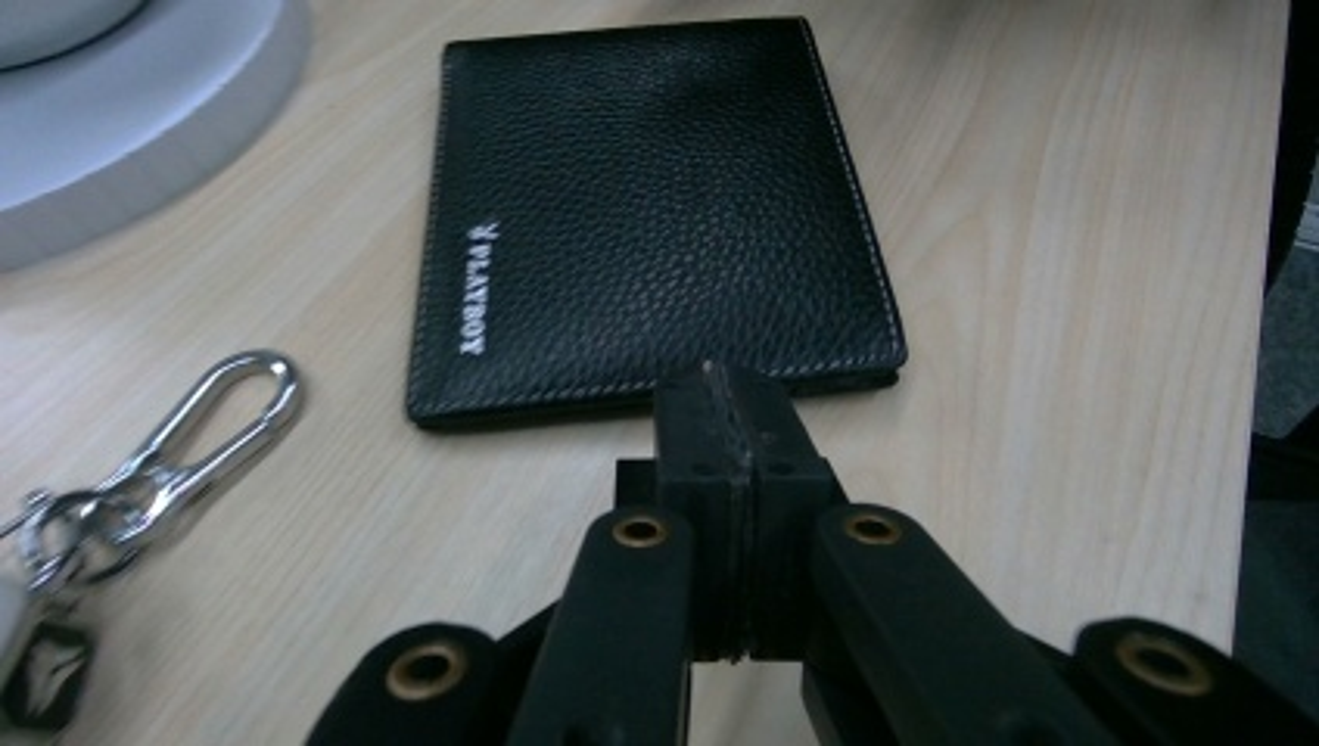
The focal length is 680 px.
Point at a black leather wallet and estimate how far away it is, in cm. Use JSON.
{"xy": [651, 244], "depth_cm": 14.8}
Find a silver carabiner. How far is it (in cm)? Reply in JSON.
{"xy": [116, 517], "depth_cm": 12.3}
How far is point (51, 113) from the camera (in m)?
0.175
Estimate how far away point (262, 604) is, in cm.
12.0
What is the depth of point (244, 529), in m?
0.127
